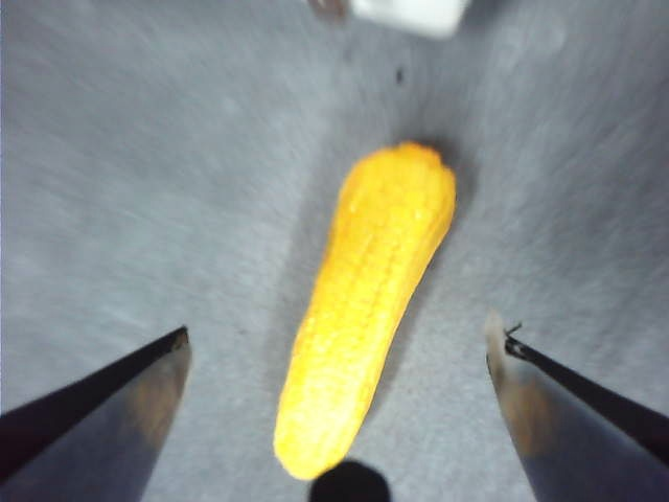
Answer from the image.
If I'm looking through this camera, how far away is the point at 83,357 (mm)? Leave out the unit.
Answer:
221
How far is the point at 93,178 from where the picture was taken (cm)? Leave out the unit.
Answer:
21.5
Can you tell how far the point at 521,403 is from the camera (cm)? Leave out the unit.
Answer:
11.4
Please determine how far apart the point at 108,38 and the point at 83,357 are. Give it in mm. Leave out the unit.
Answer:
146
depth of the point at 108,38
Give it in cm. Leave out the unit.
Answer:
21.0
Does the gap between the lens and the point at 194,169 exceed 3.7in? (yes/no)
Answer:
Yes
